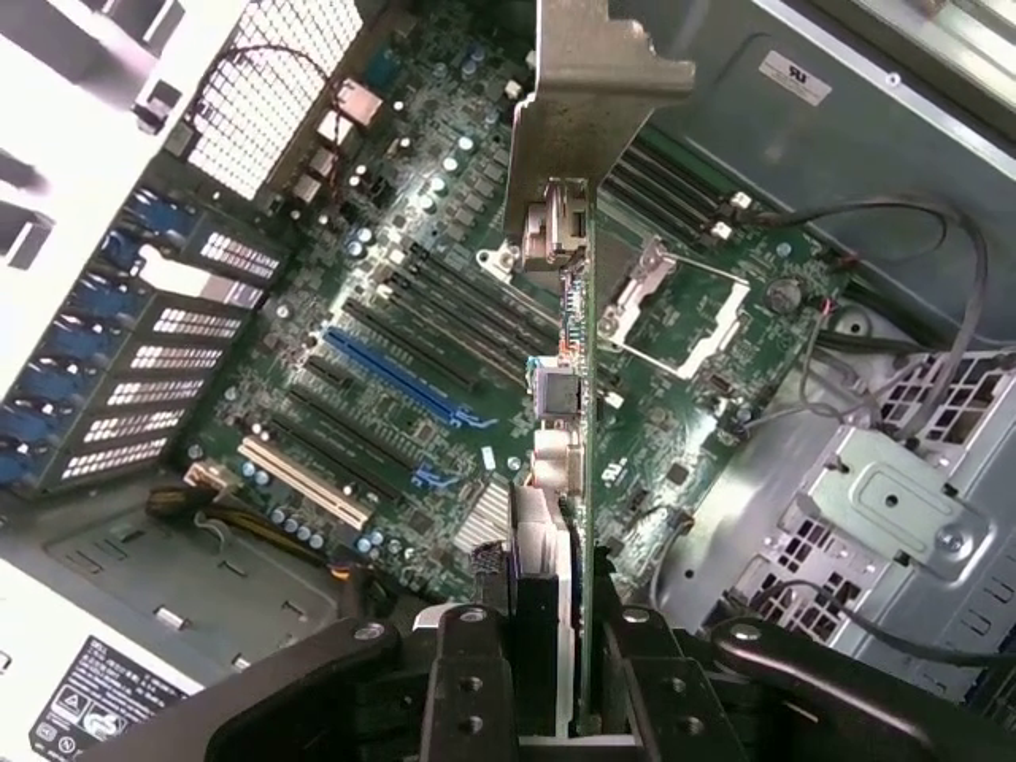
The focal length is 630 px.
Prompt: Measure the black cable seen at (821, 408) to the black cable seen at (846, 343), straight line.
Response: 44 mm

